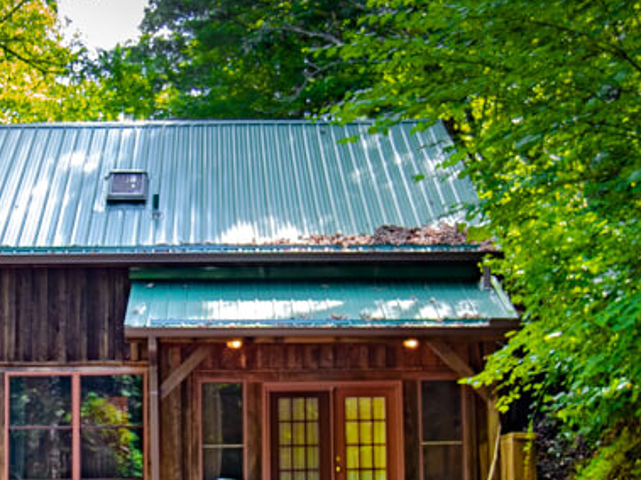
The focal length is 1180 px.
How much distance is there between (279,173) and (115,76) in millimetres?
10304

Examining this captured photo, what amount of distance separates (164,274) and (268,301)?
129 centimetres

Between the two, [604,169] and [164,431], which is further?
[164,431]

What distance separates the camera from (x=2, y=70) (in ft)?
77.7

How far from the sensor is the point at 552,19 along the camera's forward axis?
797 cm

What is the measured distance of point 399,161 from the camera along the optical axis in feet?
51.6

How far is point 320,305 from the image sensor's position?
41.2 ft

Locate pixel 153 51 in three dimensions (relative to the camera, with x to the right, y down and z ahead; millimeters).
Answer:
(-3436, -3883, 23909)

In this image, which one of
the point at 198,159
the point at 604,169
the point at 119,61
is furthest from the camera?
the point at 119,61

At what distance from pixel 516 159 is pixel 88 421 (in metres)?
5.92

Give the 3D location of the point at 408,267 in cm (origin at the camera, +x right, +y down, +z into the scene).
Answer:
(97, 31, 1361)

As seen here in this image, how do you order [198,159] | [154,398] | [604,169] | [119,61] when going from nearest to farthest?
[604,169] < [154,398] < [198,159] < [119,61]

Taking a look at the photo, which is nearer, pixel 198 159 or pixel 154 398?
pixel 154 398

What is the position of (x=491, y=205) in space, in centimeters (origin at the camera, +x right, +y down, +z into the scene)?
(134, -28, 973)

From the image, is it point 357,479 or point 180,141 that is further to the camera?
point 180,141

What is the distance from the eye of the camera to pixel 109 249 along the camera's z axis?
12.9 m

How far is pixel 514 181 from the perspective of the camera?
9591 mm

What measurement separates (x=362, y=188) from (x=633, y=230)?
23.3ft

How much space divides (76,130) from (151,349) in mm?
5073

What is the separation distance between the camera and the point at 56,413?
12.9m

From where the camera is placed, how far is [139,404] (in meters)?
13.0

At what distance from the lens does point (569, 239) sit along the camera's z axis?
8.78 meters

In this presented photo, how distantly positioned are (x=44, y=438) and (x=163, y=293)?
2.10m
